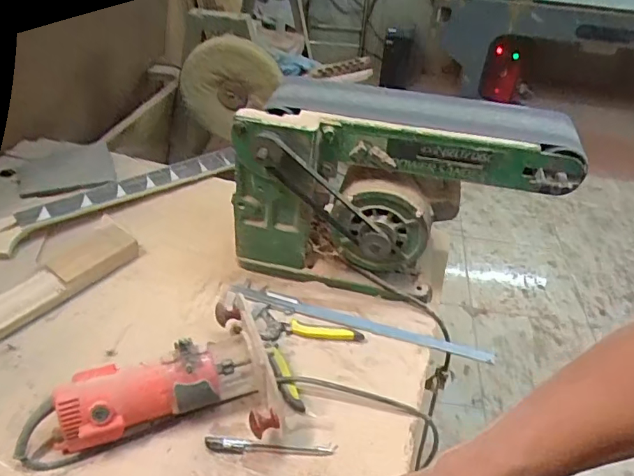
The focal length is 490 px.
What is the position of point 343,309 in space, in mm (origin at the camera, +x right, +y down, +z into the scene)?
(39, 105, 726)

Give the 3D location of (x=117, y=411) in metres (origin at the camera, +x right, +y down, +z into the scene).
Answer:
(-0.213, 0.185, 0.528)

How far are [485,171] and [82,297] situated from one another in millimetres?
576

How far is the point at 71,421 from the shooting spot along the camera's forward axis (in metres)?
0.512

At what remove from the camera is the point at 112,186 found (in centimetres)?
88.6

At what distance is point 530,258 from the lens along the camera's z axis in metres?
1.909

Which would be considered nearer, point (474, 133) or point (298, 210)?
point (474, 133)

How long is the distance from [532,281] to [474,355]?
1224mm

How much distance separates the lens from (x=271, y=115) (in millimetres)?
621

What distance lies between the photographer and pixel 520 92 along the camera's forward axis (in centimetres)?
261.3

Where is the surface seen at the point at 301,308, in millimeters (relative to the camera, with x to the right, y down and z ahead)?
(-23, 103, 723)

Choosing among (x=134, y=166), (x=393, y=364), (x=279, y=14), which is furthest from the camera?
(x=279, y=14)

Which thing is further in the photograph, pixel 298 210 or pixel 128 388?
pixel 298 210

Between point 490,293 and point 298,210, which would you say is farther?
point 490,293

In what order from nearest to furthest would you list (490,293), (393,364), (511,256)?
(393,364) → (490,293) → (511,256)

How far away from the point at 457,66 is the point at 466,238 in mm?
1171

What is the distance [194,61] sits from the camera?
3.870 ft

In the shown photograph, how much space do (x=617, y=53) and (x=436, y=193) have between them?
199.9 centimetres

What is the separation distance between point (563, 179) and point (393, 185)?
200 mm

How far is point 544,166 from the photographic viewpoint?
0.586 metres

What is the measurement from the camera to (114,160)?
3.219ft

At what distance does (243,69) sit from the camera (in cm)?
117.4

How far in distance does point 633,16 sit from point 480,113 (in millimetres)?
1981
